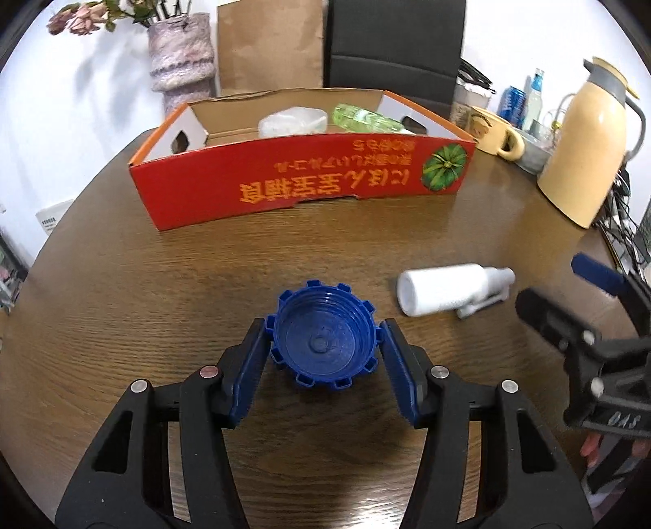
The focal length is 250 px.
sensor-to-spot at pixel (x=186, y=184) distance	16.5 centimetres
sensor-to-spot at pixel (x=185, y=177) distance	16.0 centimetres
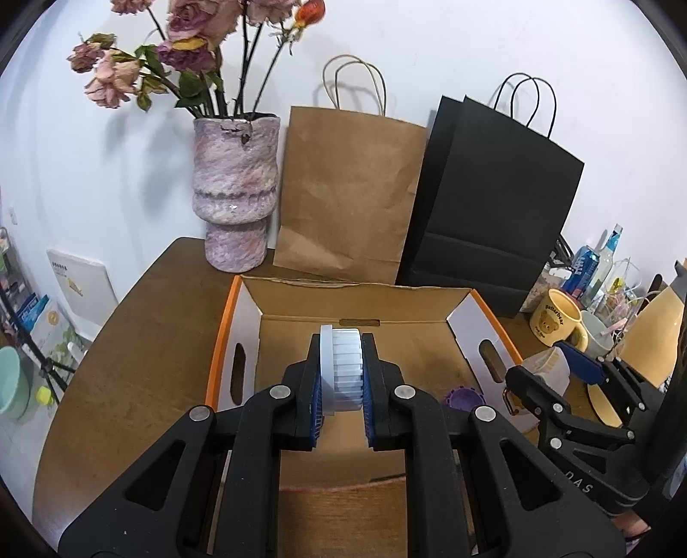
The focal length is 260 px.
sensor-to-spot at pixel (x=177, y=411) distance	20.2 centimetres
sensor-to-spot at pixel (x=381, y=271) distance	41.6 centimetres
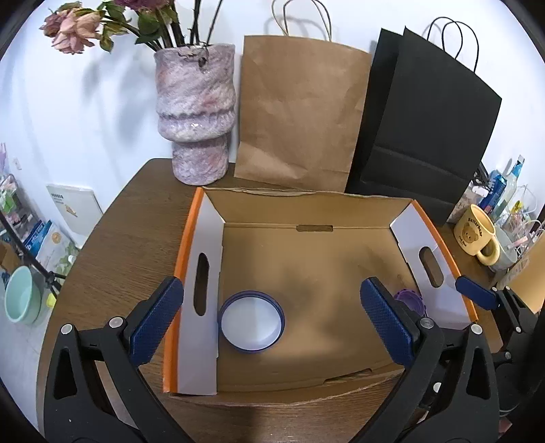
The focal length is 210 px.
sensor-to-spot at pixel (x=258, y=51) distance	24.9 centimetres
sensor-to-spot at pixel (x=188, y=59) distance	19.3 centimetres
